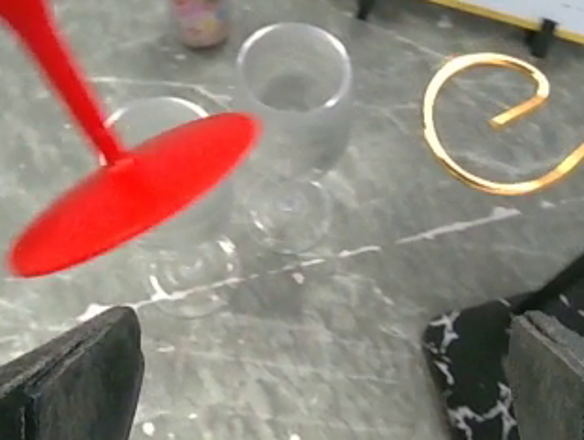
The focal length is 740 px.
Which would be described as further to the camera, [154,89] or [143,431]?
[154,89]

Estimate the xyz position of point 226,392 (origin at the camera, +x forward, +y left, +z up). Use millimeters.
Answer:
(494, 43, -114)

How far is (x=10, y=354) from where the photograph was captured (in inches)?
19.69

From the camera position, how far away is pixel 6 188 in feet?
1.793

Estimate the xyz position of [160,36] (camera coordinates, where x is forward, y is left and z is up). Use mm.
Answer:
(603, 104, 146)

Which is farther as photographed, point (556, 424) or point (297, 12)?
point (297, 12)

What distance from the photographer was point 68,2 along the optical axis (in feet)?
2.012

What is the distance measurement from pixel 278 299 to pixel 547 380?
0.410 metres

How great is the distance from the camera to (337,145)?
1.344 feet

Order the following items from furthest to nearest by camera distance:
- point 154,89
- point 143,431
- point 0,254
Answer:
1. point 154,89
2. point 0,254
3. point 143,431

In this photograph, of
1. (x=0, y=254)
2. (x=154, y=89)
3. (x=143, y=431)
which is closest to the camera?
(x=143, y=431)

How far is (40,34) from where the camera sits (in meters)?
0.185

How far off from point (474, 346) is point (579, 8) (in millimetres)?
296

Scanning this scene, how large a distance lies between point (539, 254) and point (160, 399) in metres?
0.290

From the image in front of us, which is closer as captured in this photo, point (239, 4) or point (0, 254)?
point (0, 254)

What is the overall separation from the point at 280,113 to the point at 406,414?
0.234m

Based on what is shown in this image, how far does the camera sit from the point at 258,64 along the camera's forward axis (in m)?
0.394

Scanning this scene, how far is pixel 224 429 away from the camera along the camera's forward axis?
484mm

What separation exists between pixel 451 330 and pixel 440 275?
5.0 centimetres

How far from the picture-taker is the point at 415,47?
60.8 centimetres

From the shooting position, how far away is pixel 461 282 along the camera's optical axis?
0.528m

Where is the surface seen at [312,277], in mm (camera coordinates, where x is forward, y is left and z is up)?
(527, -16, -41)

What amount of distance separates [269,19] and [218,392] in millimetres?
305
